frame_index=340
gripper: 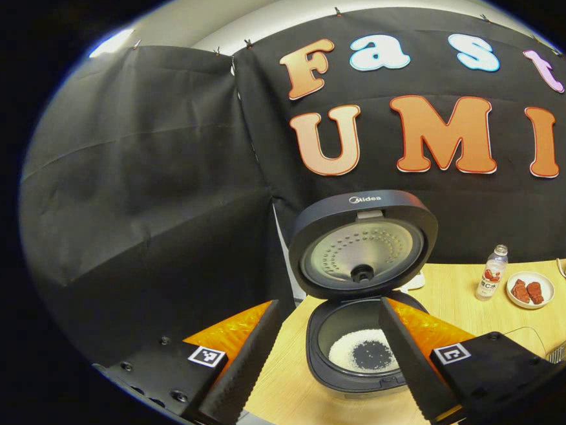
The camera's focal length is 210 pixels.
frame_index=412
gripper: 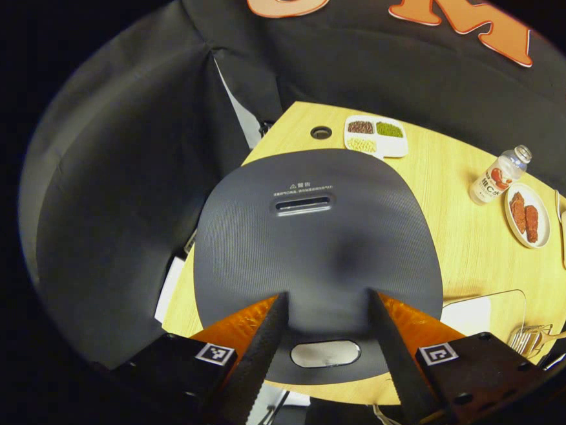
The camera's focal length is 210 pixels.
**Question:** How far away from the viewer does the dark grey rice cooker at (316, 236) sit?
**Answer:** Approximately 7 inches

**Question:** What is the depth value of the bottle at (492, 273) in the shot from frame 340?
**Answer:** Approximately 12 inches

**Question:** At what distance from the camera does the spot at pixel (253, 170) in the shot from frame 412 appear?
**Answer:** Approximately 9 inches

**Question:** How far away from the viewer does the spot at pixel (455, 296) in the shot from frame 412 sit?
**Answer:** Approximately 10 inches

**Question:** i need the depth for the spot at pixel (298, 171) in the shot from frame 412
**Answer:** Approximately 8 inches

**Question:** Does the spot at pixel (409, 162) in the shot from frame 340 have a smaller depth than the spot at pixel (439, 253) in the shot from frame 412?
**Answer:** Nope

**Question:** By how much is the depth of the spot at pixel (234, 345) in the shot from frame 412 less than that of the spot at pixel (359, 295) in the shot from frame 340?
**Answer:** 11 inches

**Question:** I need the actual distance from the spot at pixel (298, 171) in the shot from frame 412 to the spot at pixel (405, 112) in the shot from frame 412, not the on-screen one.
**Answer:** Approximately 21 inches

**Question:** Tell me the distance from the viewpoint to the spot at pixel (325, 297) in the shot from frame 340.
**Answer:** Approximately 15 inches

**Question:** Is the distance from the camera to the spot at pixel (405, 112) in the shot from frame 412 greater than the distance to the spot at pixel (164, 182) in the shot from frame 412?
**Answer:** Nope

